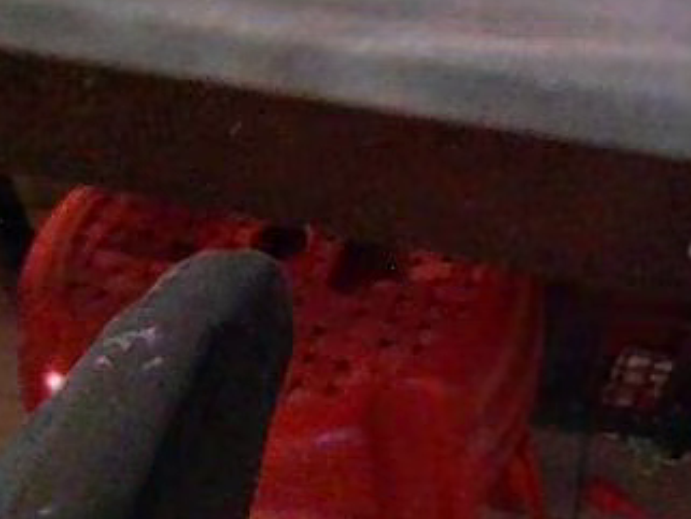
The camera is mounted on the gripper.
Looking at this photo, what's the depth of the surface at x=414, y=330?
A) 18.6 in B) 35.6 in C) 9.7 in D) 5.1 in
A
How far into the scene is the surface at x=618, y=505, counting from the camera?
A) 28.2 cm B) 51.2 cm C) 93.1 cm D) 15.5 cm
C
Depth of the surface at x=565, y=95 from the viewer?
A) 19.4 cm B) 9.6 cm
A
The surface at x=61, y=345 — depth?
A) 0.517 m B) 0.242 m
A
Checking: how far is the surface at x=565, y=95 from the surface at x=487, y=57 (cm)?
2.0 cm
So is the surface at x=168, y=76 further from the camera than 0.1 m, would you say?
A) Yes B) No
A
